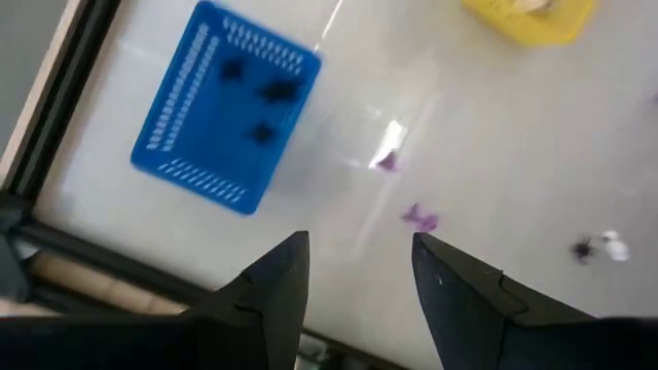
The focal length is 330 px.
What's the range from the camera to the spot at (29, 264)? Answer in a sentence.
The z-distance from the camera to the spot at (29, 264) is 32.2 cm.
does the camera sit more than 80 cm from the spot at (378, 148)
No.
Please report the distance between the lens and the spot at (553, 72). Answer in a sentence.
The distance between the lens and the spot at (553, 72) is 35.9 cm.
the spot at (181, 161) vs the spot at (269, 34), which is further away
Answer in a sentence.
Depth comparison of the spot at (181, 161) and the spot at (269, 34): the farther is the spot at (181, 161).
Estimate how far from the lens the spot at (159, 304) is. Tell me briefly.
The spot at (159, 304) sits 34.1 cm from the camera.
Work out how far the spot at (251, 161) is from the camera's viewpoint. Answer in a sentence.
Looking through the camera, the spot at (251, 161) is about 33.5 cm away.
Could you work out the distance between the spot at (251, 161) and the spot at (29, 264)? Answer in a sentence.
In the real scene, the spot at (251, 161) and the spot at (29, 264) are separated by 23.7 cm, point to point.
